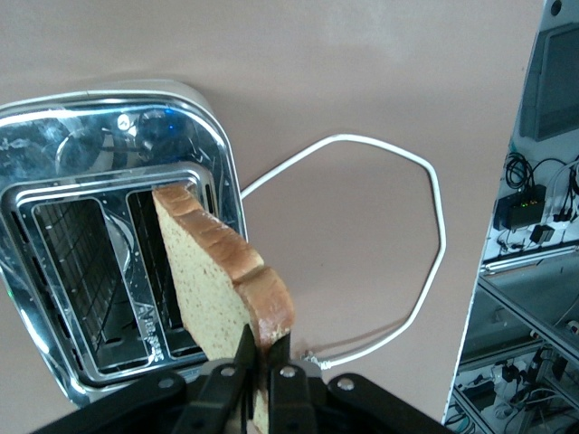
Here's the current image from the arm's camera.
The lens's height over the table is 401 mm.
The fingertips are 277 mm off the table.
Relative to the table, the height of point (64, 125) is 181 mm.
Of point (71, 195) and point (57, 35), point (57, 35) is lower.
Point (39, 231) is 180 mm above the table.
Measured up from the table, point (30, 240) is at 181 mm.
